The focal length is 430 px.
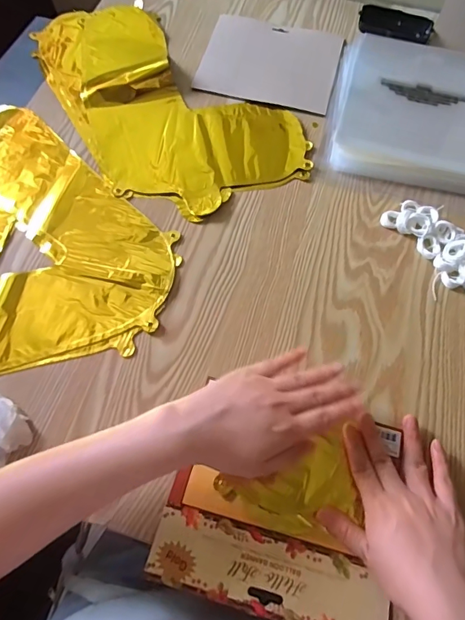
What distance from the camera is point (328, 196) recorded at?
0.52m

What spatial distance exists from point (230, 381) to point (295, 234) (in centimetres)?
20.5

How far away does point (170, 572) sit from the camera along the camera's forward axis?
381mm

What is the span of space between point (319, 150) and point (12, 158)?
393 mm

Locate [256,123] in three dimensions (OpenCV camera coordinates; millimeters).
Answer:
(33, -254, 558)

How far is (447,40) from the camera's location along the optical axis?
0.59m

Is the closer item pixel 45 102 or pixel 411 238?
pixel 411 238

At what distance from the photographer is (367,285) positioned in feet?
1.54

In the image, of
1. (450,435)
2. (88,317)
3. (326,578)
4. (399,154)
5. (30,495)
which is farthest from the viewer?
(399,154)

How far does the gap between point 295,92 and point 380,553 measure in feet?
1.80

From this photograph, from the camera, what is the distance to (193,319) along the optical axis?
18.27 inches

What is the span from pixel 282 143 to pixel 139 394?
349 mm

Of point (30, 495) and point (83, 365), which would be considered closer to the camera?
point (30, 495)

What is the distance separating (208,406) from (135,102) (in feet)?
1.45

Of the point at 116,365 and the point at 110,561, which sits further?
the point at 110,561

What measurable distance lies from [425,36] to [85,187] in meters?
0.56

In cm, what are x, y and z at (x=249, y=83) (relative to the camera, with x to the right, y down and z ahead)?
(2.5, -33.0, 59.2)

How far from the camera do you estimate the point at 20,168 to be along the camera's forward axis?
542 millimetres

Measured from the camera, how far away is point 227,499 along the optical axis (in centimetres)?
39.9

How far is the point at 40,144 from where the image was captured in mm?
557

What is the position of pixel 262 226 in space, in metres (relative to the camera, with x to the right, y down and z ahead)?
(0.036, -0.101, 0.503)

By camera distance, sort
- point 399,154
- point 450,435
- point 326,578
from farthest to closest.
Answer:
point 399,154 → point 450,435 → point 326,578

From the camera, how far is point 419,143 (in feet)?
1.70
